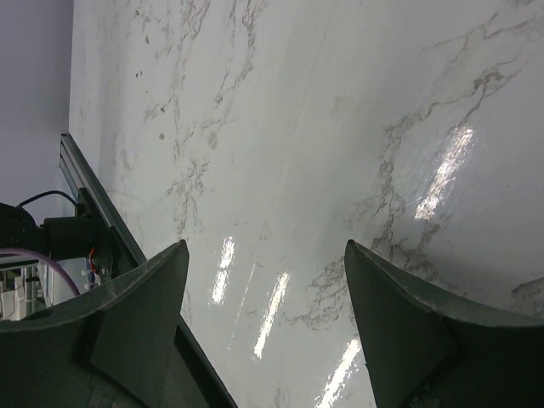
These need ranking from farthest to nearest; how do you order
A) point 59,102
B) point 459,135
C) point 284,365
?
point 59,102 → point 284,365 → point 459,135

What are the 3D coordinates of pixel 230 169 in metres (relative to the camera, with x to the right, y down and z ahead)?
(-0.028, -0.025, 0.236)

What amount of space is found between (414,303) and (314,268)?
101mm

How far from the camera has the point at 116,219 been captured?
1.475 feet

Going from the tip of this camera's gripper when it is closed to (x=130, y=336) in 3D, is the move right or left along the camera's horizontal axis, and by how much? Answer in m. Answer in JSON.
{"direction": "left", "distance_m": 0.035}

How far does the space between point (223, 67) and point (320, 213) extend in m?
0.13

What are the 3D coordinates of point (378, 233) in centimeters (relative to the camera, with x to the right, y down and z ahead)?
(4.9, 1.3, 15.1)

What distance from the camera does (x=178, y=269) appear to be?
13.4 centimetres

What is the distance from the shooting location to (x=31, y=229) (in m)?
0.42

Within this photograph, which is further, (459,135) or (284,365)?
(284,365)

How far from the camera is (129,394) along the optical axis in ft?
0.29

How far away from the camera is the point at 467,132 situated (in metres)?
0.12

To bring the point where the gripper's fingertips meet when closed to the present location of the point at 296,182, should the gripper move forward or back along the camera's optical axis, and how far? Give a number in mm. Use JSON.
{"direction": "forward", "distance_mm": 39}

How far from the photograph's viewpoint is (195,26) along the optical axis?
26.2 centimetres

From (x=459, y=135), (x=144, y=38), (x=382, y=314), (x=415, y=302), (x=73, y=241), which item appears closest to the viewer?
(x=415, y=302)

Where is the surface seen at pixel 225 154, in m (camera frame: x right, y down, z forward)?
(-0.032, -0.036, 0.240)

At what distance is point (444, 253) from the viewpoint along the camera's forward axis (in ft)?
0.42

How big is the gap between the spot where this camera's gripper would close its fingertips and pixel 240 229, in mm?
84

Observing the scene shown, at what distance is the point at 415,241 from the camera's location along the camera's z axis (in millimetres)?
138

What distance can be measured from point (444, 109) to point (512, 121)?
0.02m

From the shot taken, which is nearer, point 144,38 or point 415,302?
point 415,302

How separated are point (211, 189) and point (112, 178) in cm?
25.2

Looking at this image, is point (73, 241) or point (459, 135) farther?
point (73, 241)

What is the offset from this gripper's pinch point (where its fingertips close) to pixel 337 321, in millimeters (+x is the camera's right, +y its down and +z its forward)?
(37, 40, 22)

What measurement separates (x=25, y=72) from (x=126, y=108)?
374 mm

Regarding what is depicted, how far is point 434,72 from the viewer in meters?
0.13

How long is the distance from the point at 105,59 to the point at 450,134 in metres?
0.46
